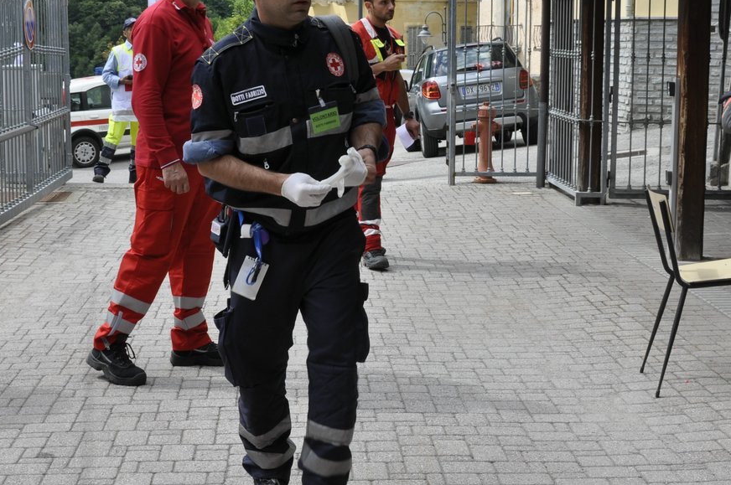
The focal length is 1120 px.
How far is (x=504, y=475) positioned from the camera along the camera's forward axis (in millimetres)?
4685

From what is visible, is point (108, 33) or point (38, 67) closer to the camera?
point (38, 67)

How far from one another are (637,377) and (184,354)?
8.07 feet

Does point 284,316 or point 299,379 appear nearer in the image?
point 284,316

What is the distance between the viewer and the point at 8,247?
10.00 meters

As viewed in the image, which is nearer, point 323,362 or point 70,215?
point 323,362

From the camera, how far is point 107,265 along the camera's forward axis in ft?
30.1

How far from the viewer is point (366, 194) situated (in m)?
8.60

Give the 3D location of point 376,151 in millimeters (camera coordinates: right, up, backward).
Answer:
(41, 337, -4126)

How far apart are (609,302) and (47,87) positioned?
8353 millimetres

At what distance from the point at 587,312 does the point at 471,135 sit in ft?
39.2

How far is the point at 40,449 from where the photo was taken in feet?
16.2

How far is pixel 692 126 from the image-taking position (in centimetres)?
905

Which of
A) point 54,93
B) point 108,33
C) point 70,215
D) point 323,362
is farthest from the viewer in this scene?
point 108,33

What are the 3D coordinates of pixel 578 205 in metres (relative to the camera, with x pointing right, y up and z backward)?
(2.29, 0.40, -12.10)

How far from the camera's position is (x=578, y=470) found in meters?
4.76

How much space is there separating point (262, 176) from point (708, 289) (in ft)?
16.8

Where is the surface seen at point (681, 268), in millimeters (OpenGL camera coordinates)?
(1696, -137, -6103)

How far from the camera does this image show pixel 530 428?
5282 mm

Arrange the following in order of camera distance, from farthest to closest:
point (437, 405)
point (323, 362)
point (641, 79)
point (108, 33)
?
point (108, 33) → point (641, 79) → point (437, 405) → point (323, 362)

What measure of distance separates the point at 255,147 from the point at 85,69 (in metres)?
60.0

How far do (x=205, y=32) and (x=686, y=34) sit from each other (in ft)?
14.9

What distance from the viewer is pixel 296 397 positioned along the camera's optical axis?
5.71 meters
